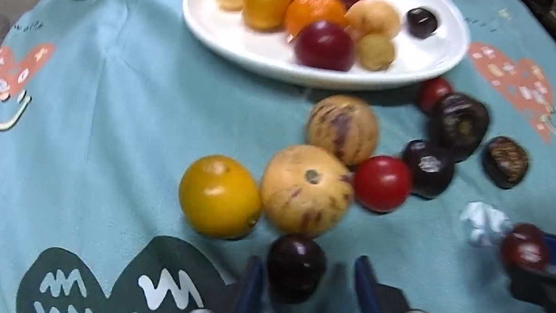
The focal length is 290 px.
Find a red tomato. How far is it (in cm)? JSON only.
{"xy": [382, 183], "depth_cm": 14.2}
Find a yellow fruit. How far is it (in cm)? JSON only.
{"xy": [219, 197], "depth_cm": 11.9}
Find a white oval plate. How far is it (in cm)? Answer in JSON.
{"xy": [233, 34], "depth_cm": 20.1}
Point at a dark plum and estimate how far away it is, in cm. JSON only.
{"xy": [296, 274], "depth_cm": 11.7}
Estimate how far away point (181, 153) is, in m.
0.16
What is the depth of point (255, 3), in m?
0.18
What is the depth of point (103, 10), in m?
0.21
